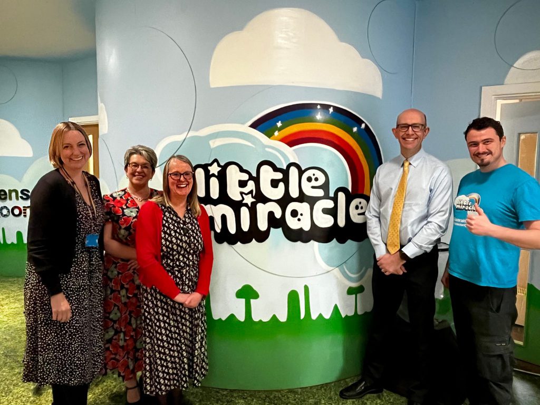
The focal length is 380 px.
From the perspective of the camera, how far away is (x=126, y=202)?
2031 millimetres

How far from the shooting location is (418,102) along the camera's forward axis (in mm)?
2889

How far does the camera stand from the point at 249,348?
2412 mm

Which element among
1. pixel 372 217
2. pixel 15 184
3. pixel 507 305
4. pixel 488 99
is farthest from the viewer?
pixel 15 184

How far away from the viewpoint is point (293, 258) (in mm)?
2383

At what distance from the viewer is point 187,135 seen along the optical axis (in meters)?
2.35

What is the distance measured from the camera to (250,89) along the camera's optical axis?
2.29m

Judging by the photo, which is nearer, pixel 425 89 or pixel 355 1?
pixel 355 1

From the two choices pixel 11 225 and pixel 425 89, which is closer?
pixel 425 89

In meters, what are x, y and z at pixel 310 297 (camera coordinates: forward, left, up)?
(2.44, -0.26, -0.61)

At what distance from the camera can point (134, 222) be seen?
6.64ft

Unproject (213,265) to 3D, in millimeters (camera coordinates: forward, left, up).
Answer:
(2379, 354, -393)

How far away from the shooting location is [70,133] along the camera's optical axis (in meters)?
1.69

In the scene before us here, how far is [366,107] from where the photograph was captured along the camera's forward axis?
2.48 meters

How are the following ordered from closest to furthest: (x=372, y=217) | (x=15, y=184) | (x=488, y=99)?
1. (x=372, y=217)
2. (x=488, y=99)
3. (x=15, y=184)

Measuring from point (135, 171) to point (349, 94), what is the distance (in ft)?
4.54

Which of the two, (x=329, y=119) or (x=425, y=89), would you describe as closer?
(x=329, y=119)

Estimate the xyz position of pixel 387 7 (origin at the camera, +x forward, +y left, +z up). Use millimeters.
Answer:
(2543, -783, 1300)

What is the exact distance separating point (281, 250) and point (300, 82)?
1.03 m

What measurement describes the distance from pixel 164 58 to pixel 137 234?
1.14 meters

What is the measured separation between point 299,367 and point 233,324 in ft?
1.69

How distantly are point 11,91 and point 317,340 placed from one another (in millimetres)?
5036

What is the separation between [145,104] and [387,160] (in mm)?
1634
